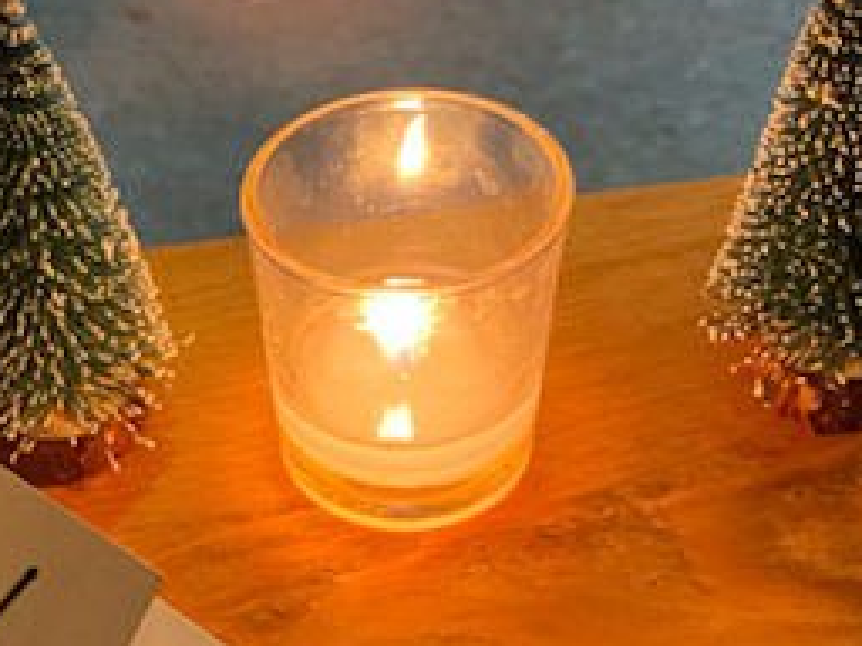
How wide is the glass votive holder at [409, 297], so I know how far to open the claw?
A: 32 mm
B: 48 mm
B: 48 mm
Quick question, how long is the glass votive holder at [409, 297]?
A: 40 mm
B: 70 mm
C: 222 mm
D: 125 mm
B: 70 mm
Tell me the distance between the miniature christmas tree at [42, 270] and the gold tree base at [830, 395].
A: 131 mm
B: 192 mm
A: 131 mm
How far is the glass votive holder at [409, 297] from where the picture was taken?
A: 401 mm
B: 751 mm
A: 401 mm
